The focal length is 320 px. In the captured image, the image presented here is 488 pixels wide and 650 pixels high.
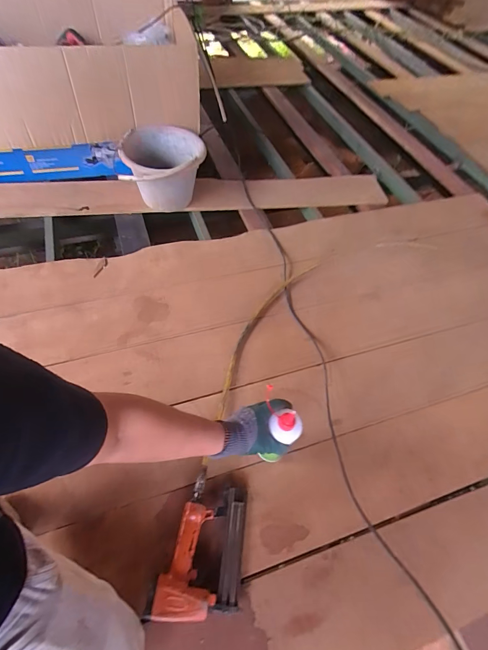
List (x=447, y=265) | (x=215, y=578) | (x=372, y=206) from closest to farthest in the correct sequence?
(x=215, y=578), (x=447, y=265), (x=372, y=206)

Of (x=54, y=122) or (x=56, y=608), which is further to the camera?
(x=54, y=122)

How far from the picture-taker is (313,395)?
84.5 centimetres

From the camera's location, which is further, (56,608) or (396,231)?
(396,231)

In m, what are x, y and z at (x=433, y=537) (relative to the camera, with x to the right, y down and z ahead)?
(0.383, 0.433, 0.652)

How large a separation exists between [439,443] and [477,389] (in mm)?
206

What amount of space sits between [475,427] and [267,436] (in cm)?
59.8

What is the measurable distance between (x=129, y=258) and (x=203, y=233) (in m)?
0.348

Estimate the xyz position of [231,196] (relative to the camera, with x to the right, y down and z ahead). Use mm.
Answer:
(-53, -490, 1253)

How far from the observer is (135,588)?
55.2 centimetres

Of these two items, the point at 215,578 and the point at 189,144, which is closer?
the point at 215,578

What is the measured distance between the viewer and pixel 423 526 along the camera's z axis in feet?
2.200

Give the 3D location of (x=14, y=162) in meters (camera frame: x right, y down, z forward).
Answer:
(-0.790, -0.556, 1.091)

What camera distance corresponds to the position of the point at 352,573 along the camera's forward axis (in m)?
0.621

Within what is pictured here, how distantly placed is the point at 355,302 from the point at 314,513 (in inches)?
23.85

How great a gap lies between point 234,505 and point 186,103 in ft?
4.121

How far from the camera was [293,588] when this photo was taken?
1.987ft

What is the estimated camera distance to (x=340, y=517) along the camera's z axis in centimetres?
68.0

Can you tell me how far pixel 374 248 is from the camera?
3.555 ft

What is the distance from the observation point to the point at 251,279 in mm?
1030

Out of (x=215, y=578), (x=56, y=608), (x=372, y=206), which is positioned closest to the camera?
(x=56, y=608)

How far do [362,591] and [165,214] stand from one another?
3.934 feet

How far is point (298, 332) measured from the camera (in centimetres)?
94.2
